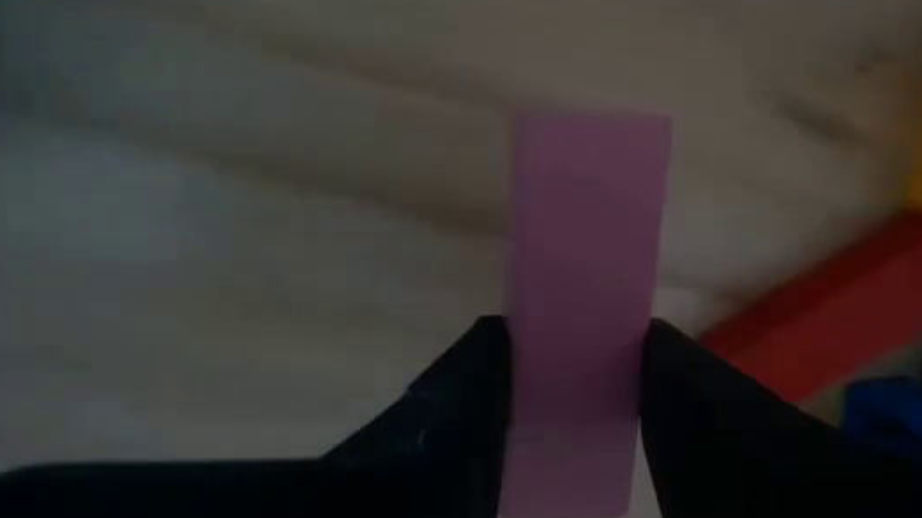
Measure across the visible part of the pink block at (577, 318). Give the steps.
Physical size ≈ 2.3 cm
Endpoints: (510, 315), (647, 322)
Apparent size = √((647 - 510)² + (322 - 315)²) = 137 px
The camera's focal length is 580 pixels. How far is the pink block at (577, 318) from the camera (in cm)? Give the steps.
Depth = focal length · physical size / apparent size = 580 · 2.3 / 137 = 9.7 cm
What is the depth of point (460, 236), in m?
0.138
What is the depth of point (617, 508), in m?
0.106
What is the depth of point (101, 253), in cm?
12.3
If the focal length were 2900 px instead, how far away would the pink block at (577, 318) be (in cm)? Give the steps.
Depth = focal length · physical size / apparent size = 2900 · 2.3 / 137 = 48.7 cm
